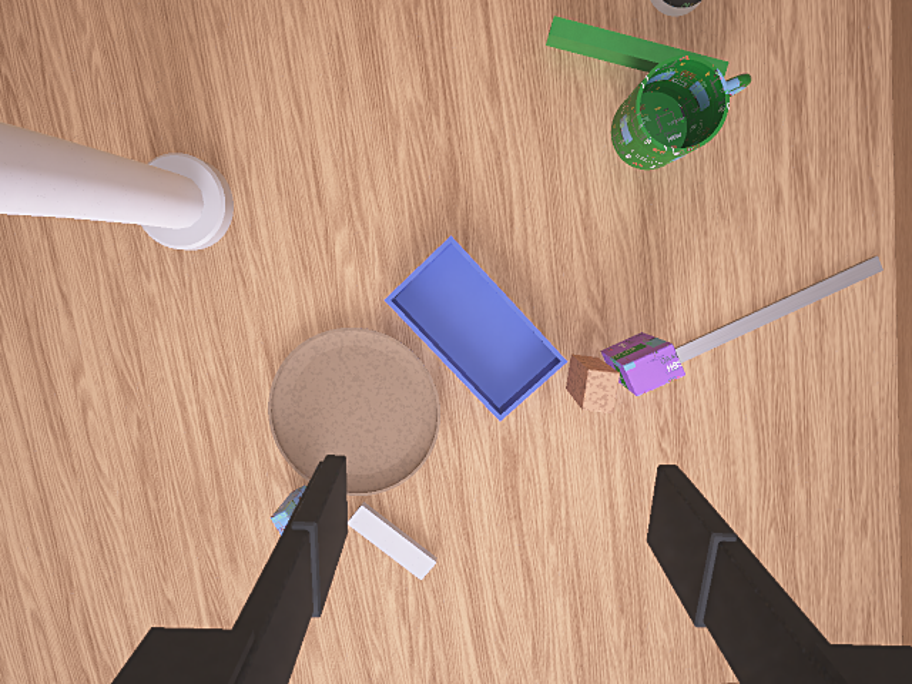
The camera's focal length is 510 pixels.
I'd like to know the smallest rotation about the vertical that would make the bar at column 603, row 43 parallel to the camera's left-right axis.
~15 deg
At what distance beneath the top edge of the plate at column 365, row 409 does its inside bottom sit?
~0.010 metres
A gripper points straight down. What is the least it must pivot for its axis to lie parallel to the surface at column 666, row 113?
~90 deg
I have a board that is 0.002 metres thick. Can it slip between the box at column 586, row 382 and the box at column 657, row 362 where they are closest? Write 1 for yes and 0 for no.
1
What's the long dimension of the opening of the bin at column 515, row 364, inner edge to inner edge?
~0.152 metres
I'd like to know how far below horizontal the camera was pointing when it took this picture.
~82 deg
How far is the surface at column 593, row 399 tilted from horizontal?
~0 deg
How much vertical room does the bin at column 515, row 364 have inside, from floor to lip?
~0.026 metres
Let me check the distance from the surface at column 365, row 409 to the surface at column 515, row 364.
~0.160 metres
